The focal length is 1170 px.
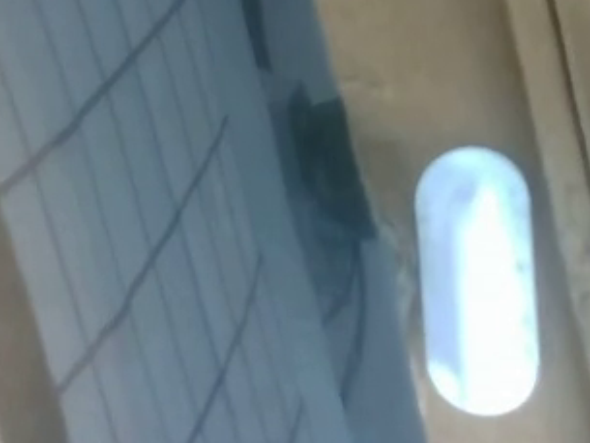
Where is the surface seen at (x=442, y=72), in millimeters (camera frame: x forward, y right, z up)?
(162, 20, 21)

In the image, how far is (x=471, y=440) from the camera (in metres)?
0.17

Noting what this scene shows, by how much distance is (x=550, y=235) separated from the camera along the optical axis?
163 mm

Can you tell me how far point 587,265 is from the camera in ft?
0.53

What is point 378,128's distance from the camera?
167 millimetres

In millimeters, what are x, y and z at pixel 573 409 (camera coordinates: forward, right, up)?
(169, 40, -27)

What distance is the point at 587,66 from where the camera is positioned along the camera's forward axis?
154 mm

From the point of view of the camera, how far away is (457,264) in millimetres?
164

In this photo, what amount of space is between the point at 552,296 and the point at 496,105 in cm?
2.8

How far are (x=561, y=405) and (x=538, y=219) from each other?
2.8 centimetres

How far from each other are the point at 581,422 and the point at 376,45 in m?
0.06

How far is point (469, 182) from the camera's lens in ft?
0.53

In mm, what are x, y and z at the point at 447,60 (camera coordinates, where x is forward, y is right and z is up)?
(161, 21, 22)

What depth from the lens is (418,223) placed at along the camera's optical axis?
168 millimetres

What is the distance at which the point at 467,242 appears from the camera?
0.16m

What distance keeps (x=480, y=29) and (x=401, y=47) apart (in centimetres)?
1.1
